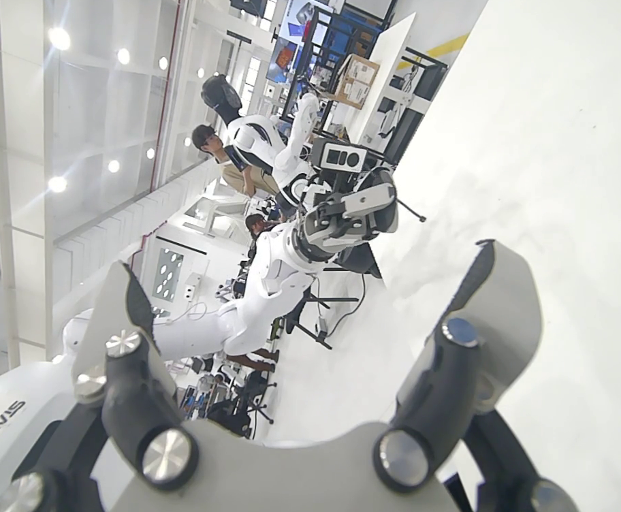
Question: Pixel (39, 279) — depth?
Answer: 3.832 meters or so.

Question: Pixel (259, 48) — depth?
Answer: 5.146 meters or so.

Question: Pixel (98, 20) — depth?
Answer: 3.408 meters or so.

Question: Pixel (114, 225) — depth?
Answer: 4.785 meters or so.

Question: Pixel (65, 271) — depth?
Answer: 4.314 meters or so.

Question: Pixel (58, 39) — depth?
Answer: 3.000 meters or so.

